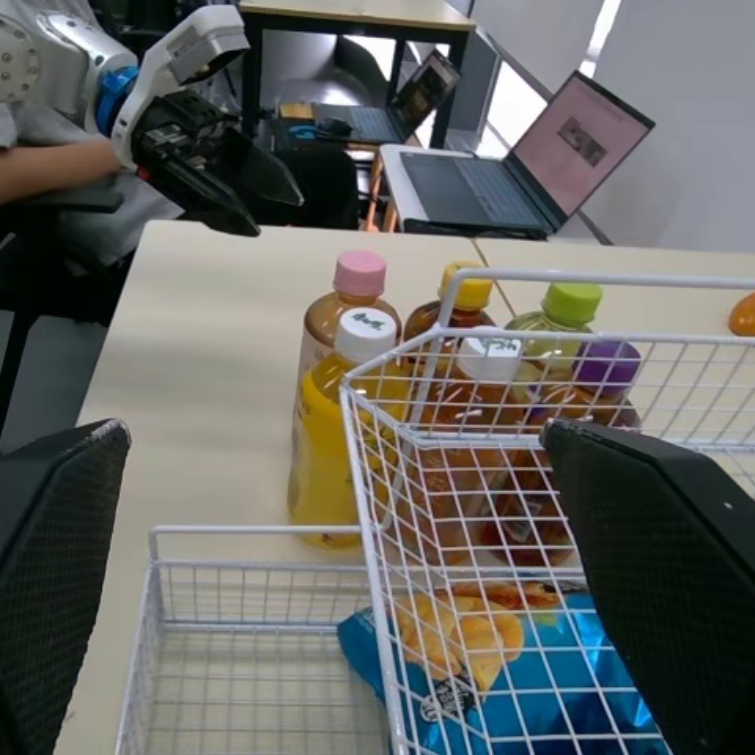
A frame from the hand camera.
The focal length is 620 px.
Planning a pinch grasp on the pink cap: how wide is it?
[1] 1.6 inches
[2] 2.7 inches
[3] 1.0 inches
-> [3] 1.0 inches
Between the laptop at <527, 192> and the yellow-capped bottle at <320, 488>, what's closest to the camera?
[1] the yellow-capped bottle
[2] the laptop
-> [1] the yellow-capped bottle
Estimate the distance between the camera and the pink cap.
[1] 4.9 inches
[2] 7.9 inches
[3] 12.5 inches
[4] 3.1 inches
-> [3] 12.5 inches
